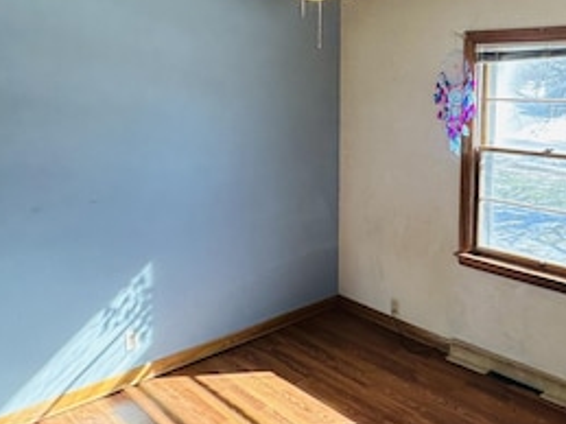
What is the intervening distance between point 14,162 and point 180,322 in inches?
52.3

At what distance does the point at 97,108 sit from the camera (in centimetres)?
325

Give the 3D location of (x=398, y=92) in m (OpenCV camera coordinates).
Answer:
(0.81, -0.83, 3.57)

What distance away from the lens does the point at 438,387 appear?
318 cm

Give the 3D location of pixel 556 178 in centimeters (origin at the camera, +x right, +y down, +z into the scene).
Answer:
(157, -18, 281)

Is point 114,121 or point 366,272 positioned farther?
point 366,272

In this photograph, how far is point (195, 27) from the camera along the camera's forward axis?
3404 millimetres

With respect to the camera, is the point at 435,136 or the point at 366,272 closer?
the point at 435,136

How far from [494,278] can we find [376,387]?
3.03ft

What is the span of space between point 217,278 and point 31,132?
1387mm

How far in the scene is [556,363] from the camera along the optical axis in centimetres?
291

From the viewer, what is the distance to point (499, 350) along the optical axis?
127 inches

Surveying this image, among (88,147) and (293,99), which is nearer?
(88,147)

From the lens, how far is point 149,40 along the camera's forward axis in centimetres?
329

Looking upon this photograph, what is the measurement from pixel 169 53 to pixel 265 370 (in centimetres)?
200

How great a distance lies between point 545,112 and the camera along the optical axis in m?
2.80

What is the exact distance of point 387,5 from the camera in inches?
139

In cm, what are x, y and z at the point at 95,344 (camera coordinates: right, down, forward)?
(-93, 66, 349)

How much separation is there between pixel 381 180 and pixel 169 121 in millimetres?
1449

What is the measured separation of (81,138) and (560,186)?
8.69ft

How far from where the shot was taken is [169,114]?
136 inches
